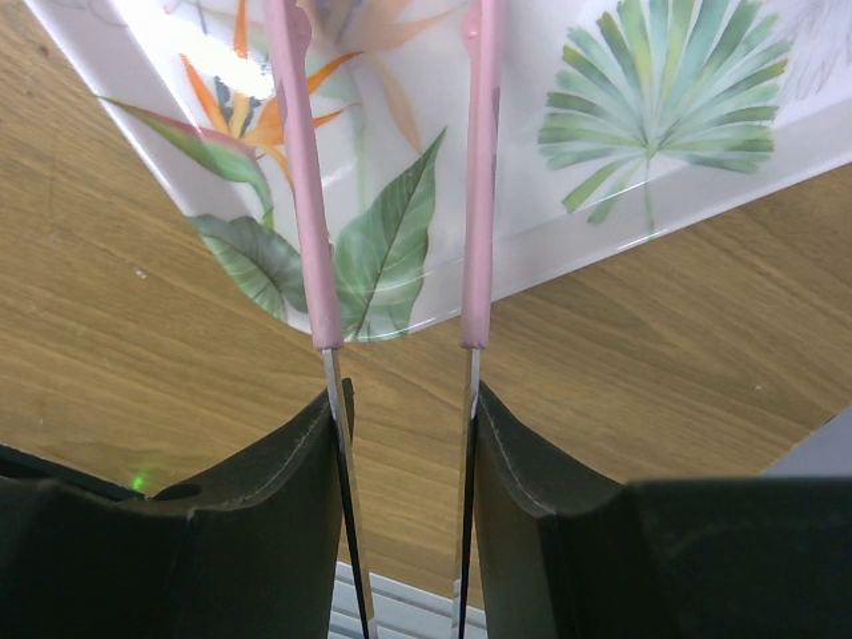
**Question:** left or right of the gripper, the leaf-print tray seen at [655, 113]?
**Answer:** right

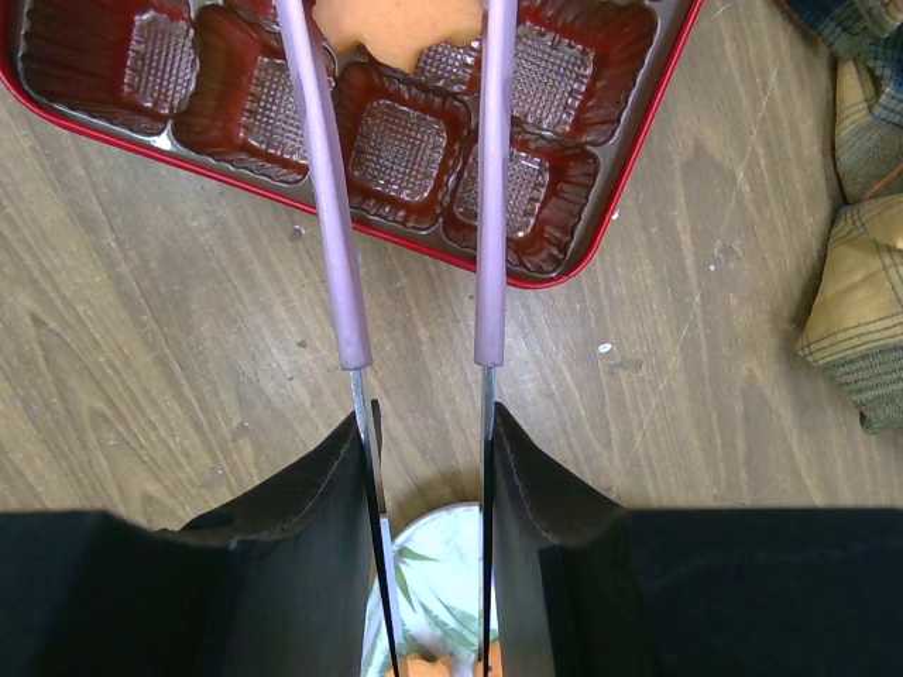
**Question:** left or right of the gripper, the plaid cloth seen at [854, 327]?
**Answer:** right

